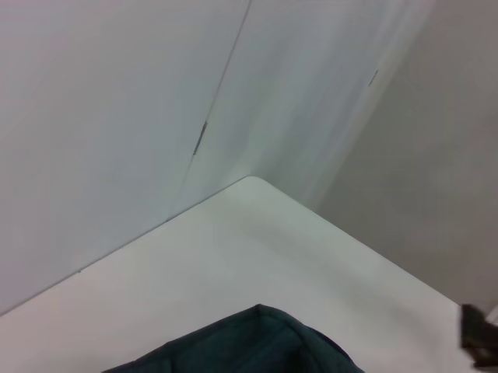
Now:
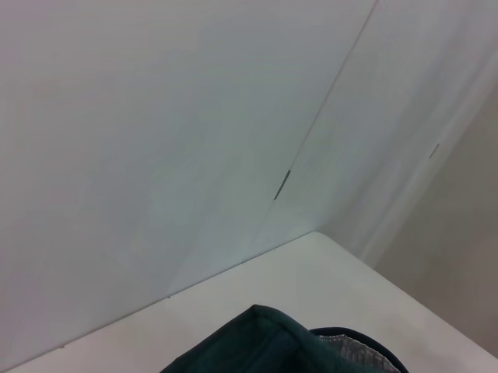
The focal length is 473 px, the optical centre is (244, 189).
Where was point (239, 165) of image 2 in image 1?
[139, 126]
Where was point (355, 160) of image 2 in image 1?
[283, 100]
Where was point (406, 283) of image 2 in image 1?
[353, 208]
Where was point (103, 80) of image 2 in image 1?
out of view
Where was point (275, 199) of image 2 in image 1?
[194, 153]
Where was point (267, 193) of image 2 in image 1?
[183, 149]
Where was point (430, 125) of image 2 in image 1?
[366, 53]
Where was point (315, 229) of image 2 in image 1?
[250, 174]
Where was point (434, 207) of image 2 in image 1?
[378, 133]
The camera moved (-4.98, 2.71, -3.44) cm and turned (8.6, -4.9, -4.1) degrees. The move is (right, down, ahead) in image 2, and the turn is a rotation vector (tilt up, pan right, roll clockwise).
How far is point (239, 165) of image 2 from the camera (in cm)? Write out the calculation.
In image 1: (139, 126)
Lens distortion: small
Corrected for the turn = (139, 126) rotated by (-8.6, 4.9, 4.1) degrees = (184, 192)
Shift in x = 184 - 239 = -55 px
Pixels from centre = 184 - 244 = -60 px
Depth = (focal length * move right - pixels from centre * move ahead) / shift = (473 * (-4.98) - (-60) * (-3.44)) / (-55) = (-2355.54 - 206.4) / (-55) = -2561.94 / (-55) = 46.6 cm
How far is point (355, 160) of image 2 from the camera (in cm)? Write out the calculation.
In image 1: (283, 100)
Lens distortion: small
Corrected for the turn = (283, 100) rotated by (-8.6, 4.9, 4.1) degrees = (327, 176)
Shift in x = 327 - 355 = -28 px
Pixels from centre = 327 - 244 = 83 px
Depth = (focal length * move right - pixels from centre * move ahead) / shift = (473 * (-4.98) - 83 * (-3.44)) / (-28) = (-2355.54 - (-285.52)) / (-28) = -2070.02 / (-28) = 73.9 cm
